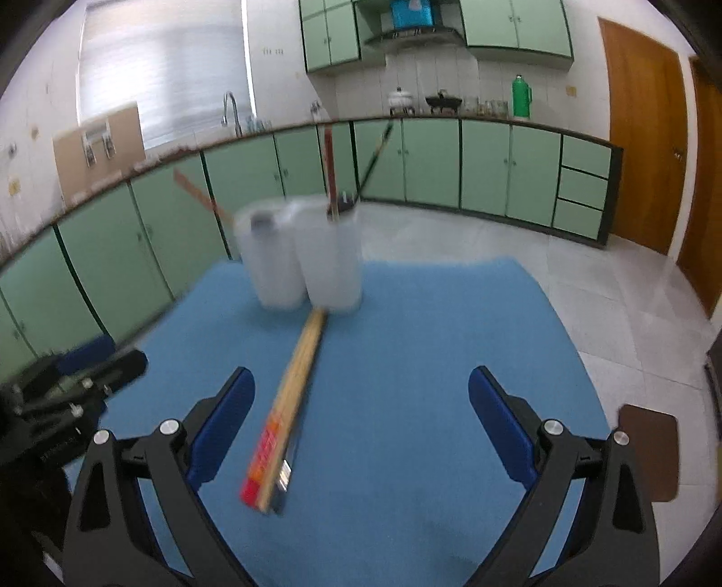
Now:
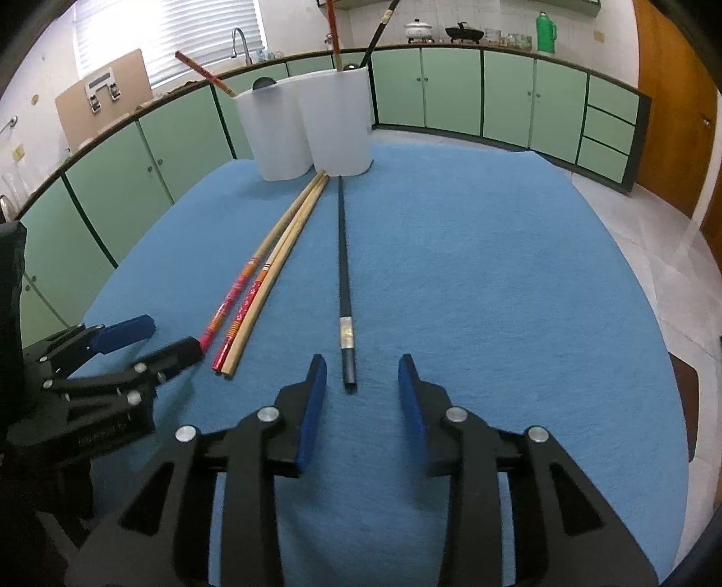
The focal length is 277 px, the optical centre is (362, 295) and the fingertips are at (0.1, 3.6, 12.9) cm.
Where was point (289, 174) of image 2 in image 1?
[287, 305]
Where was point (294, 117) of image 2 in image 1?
[291, 254]
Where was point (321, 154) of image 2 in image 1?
[317, 293]
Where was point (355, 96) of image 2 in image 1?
[349, 245]
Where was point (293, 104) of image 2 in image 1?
[290, 244]
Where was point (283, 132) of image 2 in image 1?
[280, 268]
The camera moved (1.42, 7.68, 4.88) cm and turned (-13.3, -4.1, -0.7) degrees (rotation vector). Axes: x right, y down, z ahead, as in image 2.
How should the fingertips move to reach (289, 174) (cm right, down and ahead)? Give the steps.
In image 1: (287, 305)
Lens distortion: too large to triangulate
Depth by eye ≈ 30.6 cm
Right of the camera ≈ -8.8 cm
Down from the camera ≈ -14.6 cm
Offset = (right, down, depth) - fingertips = (-8.8, -14.6, 30.6) - (0.1, 3.6, 12.9) = (-8.9, -18.2, 17.7) cm
If I closed now, would that point be between the fingertips? no
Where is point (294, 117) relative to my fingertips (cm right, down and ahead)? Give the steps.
In image 1: (291, 254)
Lens distortion: too large to triangulate
Depth by eye ≈ 24.9 cm
Right of the camera ≈ -7.3 cm
Down from the camera ≈ -19.3 cm
Offset = (right, down, depth) - fingertips = (-7.3, -19.3, 24.9) - (0.1, 3.6, 12.9) = (-7.4, -22.9, 12.0) cm
If I closed now, would that point be between the fingertips? no
